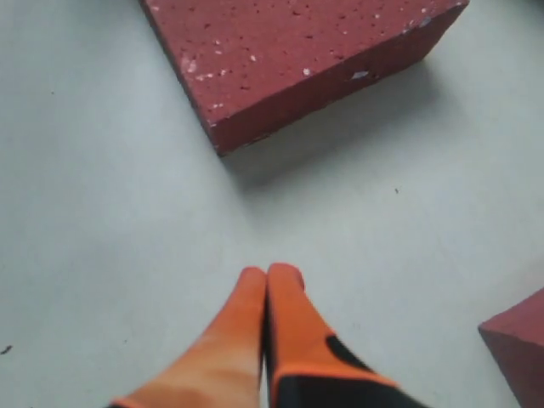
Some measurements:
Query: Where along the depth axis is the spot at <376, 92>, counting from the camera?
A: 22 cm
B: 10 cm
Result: A
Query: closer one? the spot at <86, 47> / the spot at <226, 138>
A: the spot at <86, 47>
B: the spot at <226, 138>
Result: B
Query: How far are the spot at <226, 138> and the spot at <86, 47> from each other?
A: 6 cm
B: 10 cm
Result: B
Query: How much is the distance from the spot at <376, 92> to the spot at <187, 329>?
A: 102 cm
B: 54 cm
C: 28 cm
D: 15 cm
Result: D
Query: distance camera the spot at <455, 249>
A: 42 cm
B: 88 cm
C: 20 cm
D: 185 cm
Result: C
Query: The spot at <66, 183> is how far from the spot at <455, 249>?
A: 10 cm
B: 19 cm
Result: B
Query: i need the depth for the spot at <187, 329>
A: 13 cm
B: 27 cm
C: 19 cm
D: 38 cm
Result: C
